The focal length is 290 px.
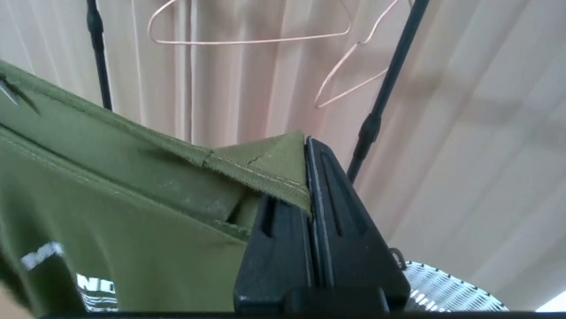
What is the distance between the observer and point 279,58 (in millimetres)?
876

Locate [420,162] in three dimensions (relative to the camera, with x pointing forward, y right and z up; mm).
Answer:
(940, 459, -5)

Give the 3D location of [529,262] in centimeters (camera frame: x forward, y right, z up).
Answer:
(98.7, 86.2, -35.1)

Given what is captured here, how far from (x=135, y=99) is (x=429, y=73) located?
1.027 m

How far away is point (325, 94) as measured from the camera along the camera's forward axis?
0.888 meters

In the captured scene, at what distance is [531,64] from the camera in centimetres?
71.0

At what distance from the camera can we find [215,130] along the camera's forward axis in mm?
1090

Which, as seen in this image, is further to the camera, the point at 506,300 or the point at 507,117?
the point at 506,300

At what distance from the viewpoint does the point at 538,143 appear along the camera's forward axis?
32.00 inches

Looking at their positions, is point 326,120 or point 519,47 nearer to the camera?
point 519,47

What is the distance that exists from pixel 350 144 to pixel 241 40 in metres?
0.478

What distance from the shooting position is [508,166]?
871mm

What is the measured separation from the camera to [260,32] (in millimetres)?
829

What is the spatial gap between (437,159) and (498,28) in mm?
393

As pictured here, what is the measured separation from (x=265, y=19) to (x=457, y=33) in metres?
0.499

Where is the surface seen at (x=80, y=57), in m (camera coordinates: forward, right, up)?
(1.075, -0.751, 0.391)

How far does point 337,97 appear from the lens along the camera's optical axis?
0.866 metres

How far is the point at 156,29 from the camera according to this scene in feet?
2.995

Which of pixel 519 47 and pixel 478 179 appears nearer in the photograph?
pixel 519 47

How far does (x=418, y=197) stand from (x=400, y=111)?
0.346m

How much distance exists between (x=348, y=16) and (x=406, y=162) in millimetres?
497
